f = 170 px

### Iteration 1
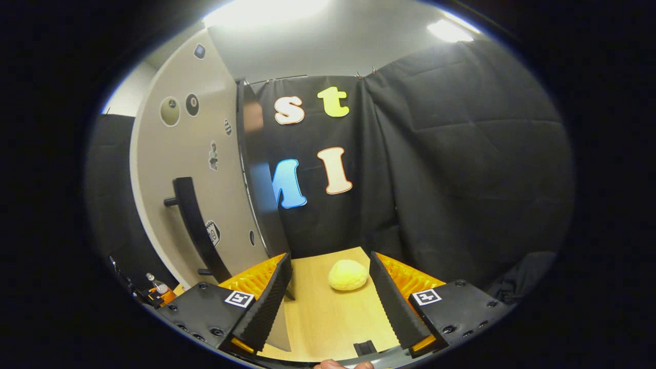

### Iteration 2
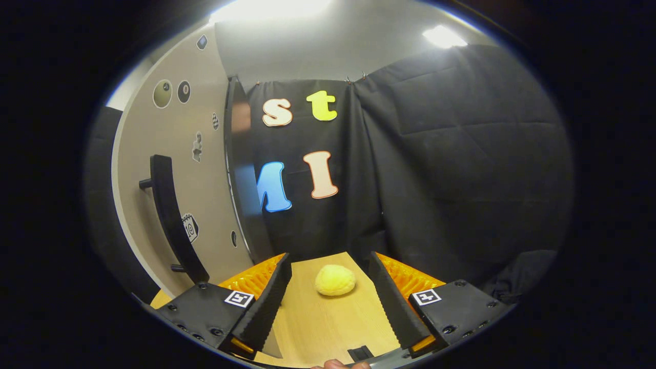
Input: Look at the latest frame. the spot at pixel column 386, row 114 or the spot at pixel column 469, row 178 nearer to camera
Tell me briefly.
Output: The spot at pixel column 469, row 178, it seems.
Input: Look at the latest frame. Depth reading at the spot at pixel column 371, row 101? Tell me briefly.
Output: It's roughly 92.1 cm from the lens.
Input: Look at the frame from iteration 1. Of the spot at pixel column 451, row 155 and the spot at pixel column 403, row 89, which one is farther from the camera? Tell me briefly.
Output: The spot at pixel column 403, row 89 is further.
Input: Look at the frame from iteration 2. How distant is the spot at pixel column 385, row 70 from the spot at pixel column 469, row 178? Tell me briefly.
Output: Best guess: 93.5 cm.
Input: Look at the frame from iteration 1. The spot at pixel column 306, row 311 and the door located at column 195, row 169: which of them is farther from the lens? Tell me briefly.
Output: The spot at pixel column 306, row 311 is the more distant one.
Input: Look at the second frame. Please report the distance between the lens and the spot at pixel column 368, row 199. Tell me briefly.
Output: I'd estimate 98.1 cm.
